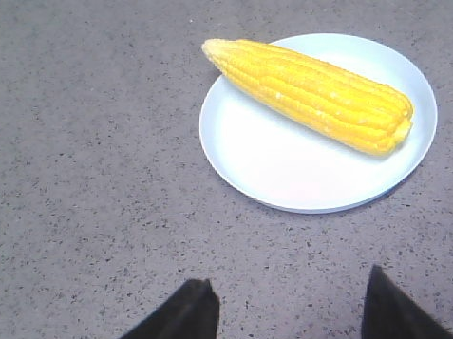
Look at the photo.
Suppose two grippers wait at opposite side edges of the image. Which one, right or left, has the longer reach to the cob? left
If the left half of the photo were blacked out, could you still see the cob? yes
